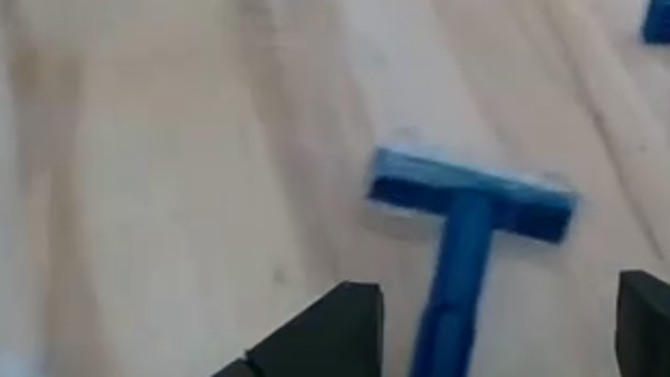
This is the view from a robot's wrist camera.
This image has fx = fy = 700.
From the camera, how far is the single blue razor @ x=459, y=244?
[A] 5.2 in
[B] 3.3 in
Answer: A
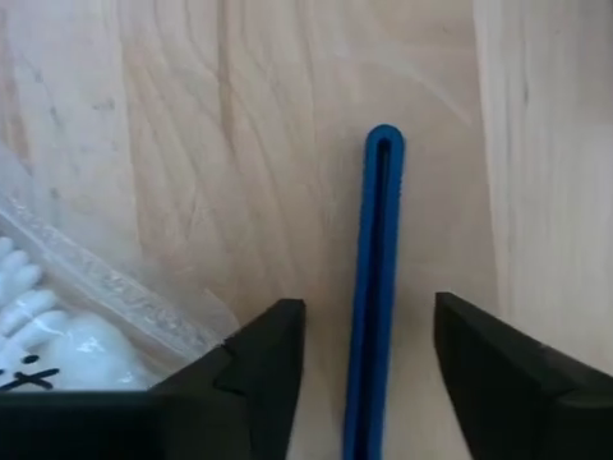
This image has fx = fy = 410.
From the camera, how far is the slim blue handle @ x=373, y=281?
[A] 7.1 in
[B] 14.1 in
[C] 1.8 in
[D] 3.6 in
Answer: D
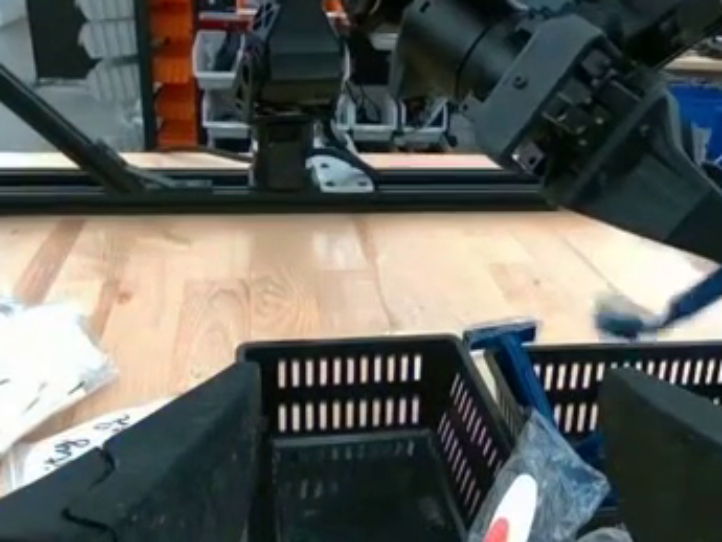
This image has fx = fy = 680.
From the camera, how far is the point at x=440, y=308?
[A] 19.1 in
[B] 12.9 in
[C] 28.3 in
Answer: A
